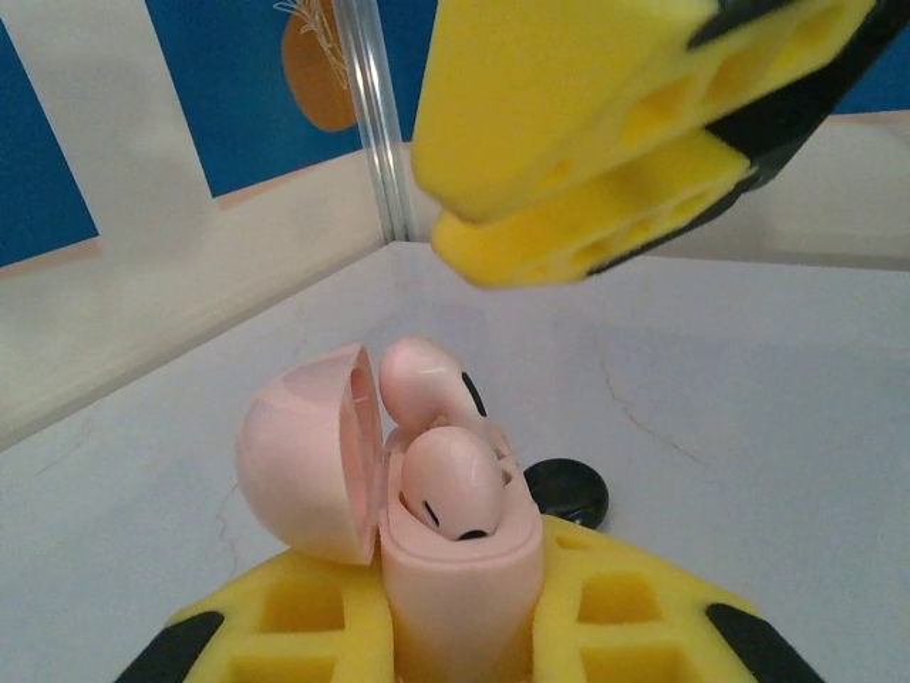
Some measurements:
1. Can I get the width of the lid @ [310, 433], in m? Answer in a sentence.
Measured across, the lid @ [310, 433] comes to 0.019 m.
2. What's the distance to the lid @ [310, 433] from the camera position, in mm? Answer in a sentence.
Along the camera's viewing axis, the lid @ [310, 433] is 68 mm out.
